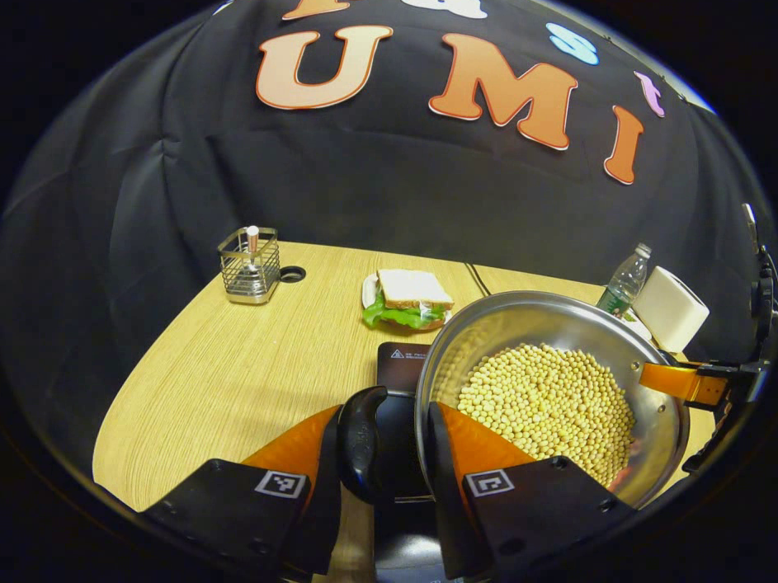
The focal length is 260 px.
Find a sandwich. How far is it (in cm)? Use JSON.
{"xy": [412, 301], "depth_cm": 36.7}
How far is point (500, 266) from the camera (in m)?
0.65
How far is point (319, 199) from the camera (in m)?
0.57
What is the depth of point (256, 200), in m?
0.57
